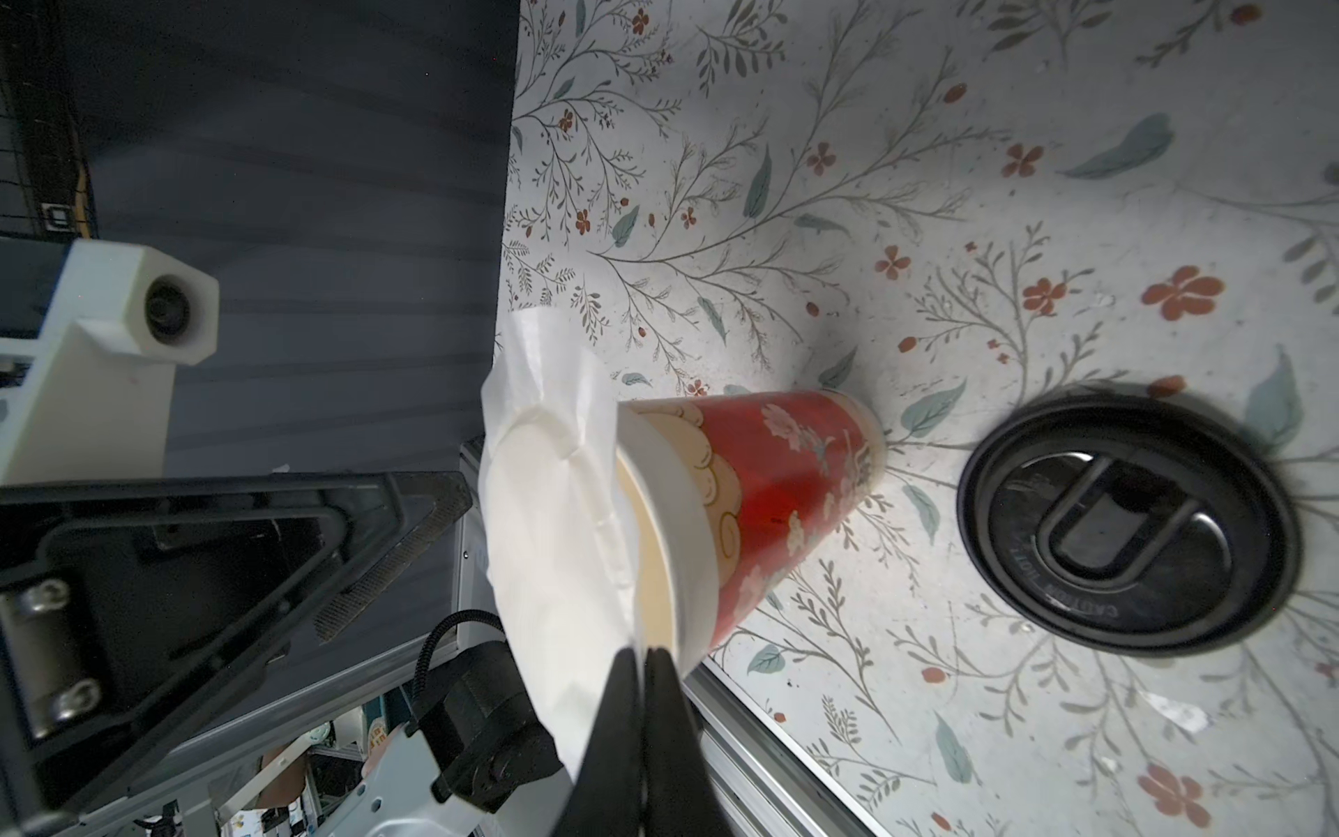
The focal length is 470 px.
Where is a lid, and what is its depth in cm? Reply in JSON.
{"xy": [1127, 521], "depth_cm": 16.1}
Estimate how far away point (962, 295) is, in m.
0.20
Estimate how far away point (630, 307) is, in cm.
34.6
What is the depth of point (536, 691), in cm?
13.7
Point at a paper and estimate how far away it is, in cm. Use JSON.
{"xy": [537, 559], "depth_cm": 12.9}
